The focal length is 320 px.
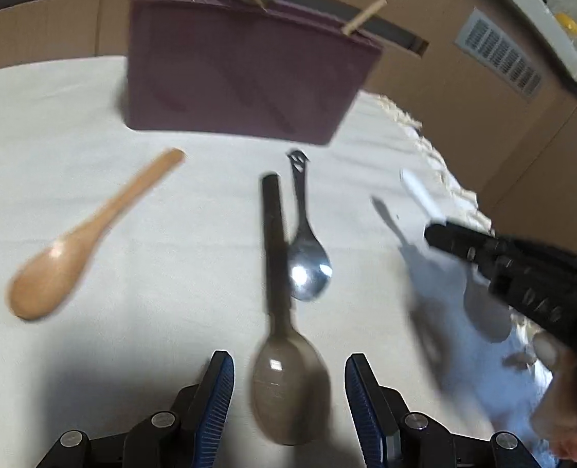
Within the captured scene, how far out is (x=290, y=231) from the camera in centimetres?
19.1

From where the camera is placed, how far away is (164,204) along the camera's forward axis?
6.84 inches

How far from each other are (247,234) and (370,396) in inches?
4.65

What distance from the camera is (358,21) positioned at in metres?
0.24

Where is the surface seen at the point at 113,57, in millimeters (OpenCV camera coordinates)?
(-204, -220, 294)

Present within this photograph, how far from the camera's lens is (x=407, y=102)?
0.47 m

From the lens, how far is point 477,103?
1.613ft

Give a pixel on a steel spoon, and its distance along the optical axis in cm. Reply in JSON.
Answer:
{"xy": [309, 264], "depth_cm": 17.5}

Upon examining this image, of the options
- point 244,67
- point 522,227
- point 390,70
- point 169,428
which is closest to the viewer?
point 169,428

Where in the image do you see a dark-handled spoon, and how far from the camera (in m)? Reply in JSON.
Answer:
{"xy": [289, 392], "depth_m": 0.124}

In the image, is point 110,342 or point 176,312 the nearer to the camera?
point 110,342

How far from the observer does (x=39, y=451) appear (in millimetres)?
72

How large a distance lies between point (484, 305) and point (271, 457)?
150 mm

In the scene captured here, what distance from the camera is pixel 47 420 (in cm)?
8.3

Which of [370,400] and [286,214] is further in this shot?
[286,214]

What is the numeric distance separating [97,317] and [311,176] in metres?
0.17

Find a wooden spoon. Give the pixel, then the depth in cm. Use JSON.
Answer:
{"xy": [79, 248], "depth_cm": 13.0}

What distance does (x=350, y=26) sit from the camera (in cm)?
24.1

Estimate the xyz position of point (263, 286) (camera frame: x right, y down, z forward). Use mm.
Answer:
(-13, 27, 160)

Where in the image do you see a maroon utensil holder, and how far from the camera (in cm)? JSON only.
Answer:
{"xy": [245, 79], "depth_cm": 20.4}

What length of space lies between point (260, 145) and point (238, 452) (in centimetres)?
21.1
